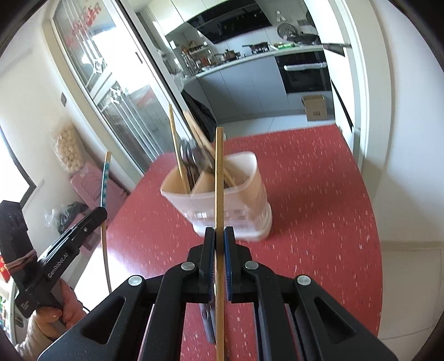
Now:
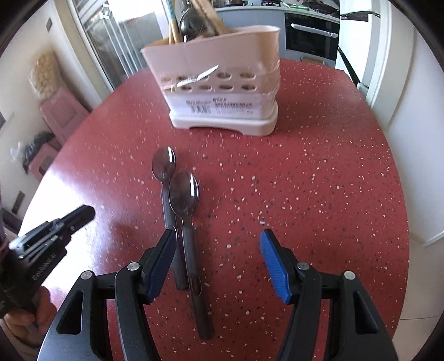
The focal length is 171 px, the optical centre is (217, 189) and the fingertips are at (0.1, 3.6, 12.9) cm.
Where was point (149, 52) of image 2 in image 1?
[168, 197]
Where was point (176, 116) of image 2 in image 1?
[198, 229]
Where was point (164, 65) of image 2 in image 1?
[182, 205]
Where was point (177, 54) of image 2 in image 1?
[188, 202]
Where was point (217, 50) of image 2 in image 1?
[214, 201]
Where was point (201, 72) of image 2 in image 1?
[208, 210]
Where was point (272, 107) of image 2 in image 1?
[264, 218]
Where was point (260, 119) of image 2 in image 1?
[257, 230]
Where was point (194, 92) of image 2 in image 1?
[207, 220]
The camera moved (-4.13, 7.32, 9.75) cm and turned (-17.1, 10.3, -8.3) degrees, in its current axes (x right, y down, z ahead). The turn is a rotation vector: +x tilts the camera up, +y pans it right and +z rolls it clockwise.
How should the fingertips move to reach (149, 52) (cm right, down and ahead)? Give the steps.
In image 1: (168, 197)
Lens distortion: too large to triangulate
Depth by eye ≈ 13.0 cm
Right of the camera ≈ -7.5 cm
Down from the camera ≈ -15.0 cm
From the fingertips = (right, down, depth) - fingertips = (-7.5, -15.0, 13.0) - (0.1, 3.6, 12.9) = (-7.6, -18.6, 0.1) cm
Between the fingers? no
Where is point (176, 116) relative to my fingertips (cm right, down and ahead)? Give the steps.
In image 1: (198, 229)
Lens distortion: too large to triangulate
Depth by eye ≈ 22.0 cm
Right of the camera ≈ -5.7 cm
Down from the camera ≈ -10.3 cm
From the fingertips = (right, down, depth) - fingertips = (-5.7, -10.3, 22.0) - (0.1, 3.6, 12.9) = (-5.8, -13.9, 9.1) cm
Between the fingers? no
